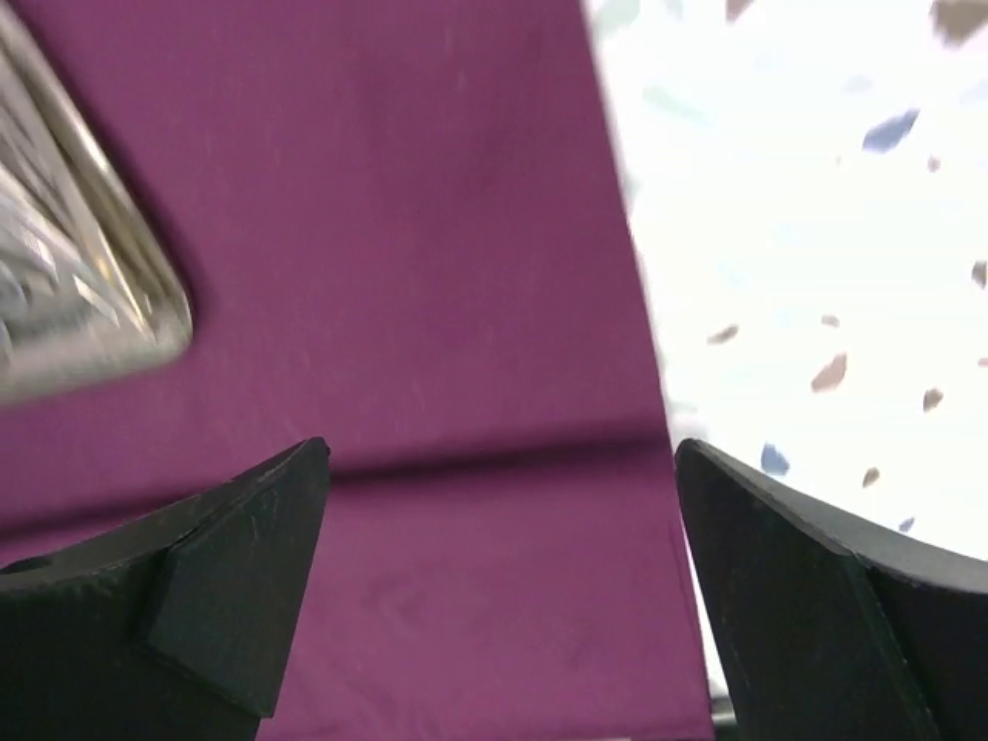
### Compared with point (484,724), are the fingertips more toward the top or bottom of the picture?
Top.

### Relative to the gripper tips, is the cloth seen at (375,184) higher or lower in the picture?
Higher.

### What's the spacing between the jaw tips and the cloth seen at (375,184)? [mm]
144 mm.

